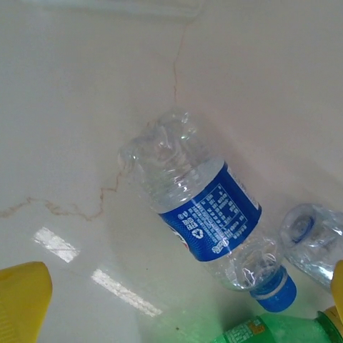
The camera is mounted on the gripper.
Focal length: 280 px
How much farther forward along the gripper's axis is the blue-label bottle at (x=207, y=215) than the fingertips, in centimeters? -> 6.5
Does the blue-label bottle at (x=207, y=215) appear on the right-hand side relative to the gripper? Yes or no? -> yes
